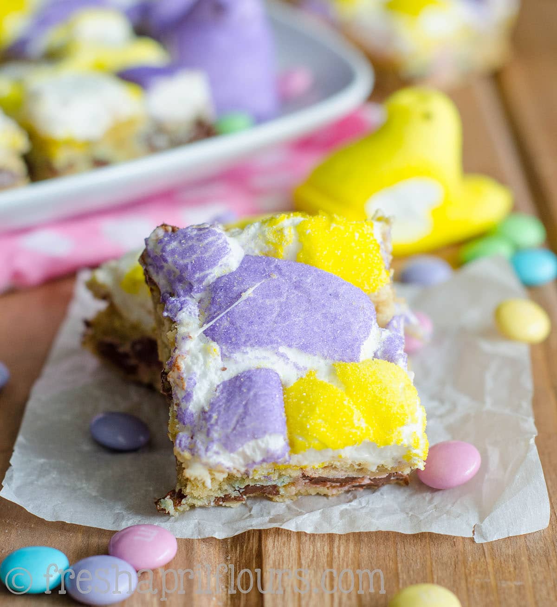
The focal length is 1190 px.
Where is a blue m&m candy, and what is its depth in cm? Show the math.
Pixel: (119, 431)
Edge pixels: (90, 425), (149, 437)
Apparent span = √((149 - 90)² + (437 - 425)²) = 60 px
Physical span ≈ 1.3 cm
Distance = focal length × physical span / apparent span = 1190 × 1.3 / 60 = 25.8 cm
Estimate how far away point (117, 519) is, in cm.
23.4
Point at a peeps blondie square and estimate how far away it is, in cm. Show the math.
Pixel: (281, 358)
Edge pixels: (240, 228), (327, 494)
Apparent span = √((327 - 240)² + (494 - 228)²) = 280 px
Physical span ≈ 5.4 cm
Distance = focal length × physical span / apparent span = 1190 × 5.4 / 280 = 22.9 cm
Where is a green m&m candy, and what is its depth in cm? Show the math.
Pixel: (486, 248)
Edge pixels: (458, 252), (512, 244)
Apparent span = √((512 - 458)² + (252 - 244)²) = 55 px
Physical span ≈ 1.4 cm
Distance = focal length × physical span / apparent span = 1190 × 1.4 / 55 = 30.3 cm
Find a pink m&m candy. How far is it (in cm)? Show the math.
Pixel: (144, 546)
Edge pixels: (108, 544), (177, 547)
Apparent span = √((177 - 108)² + (547 - 544)²) = 69 px
Physical span ≈ 1.3 cm
Distance = focal length × physical span / apparent span = 1190 × 1.3 / 69 = 22.4 cm
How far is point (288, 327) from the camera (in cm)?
23.1
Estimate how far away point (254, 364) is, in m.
0.228
